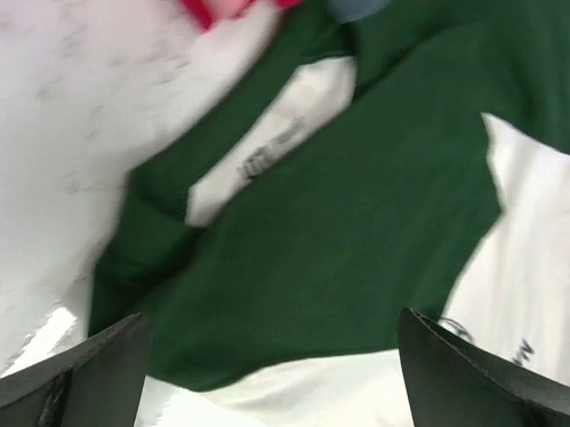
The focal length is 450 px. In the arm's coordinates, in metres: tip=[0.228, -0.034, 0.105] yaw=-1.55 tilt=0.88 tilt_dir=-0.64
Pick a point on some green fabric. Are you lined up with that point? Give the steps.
Green fabric: pixel (360, 228)
Where the gripper would land if it went straight down: (165, 273)
Gap right in the image ≈ 0.143 m
Gap up in the image ≈ 0.009 m
Image right, in the arm's axes = (cos(yaw), sin(yaw)) = (cos(-1.55), sin(-1.55)) = (0.021, -1.000)
Image up, in the arm's axes = (-sin(yaw), cos(yaw)) = (1.000, 0.021)
Move = gap right × image right + gap up × image up = 0.143 × (0.021, -1.000) + 0.009 × (1.000, 0.021) = (0.012, -0.143) m
Goal = tip + move = (0.228, -0.034) + (0.012, -0.143) = (0.240, -0.177) m
Distance to move = √(0.012² + (-0.143)²) = 0.144 m
Lined up (within 0.02 m)? 0.144 ≥ 0.02, so no
